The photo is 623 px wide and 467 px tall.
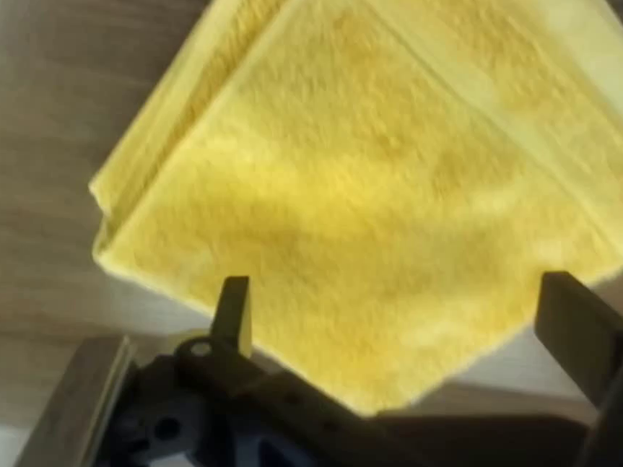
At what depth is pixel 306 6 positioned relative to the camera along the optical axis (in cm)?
16.1

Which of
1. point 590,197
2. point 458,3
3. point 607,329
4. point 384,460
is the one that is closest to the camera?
point 384,460

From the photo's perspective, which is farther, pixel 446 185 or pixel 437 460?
pixel 446 185

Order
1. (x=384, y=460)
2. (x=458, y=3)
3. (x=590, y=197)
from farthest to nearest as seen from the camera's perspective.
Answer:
(x=590, y=197)
(x=458, y=3)
(x=384, y=460)

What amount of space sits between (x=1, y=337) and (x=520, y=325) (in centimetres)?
25.4

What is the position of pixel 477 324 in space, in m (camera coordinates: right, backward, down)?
(0.069, -0.222, 0.038)

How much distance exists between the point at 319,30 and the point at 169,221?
9.1 cm

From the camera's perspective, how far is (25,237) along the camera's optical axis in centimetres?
23.6

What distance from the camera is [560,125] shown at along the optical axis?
17.5 cm

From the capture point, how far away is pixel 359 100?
0.18 metres

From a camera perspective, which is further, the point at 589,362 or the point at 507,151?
the point at 507,151

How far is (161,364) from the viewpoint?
0.381 feet

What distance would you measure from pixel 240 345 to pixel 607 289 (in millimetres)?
172

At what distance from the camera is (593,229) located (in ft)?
0.64

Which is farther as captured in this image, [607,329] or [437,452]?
[607,329]

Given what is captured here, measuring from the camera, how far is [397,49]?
0.547 ft

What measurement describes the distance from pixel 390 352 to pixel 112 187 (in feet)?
0.44

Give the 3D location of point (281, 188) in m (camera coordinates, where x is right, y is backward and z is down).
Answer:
(-0.011, -0.197, -0.017)

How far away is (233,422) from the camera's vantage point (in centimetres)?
9.3

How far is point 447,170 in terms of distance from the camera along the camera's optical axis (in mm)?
187

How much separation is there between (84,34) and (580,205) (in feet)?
0.61

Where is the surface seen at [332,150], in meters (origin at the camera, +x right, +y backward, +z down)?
(0.007, -0.186, -0.029)

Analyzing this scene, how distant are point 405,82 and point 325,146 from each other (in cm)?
3.4
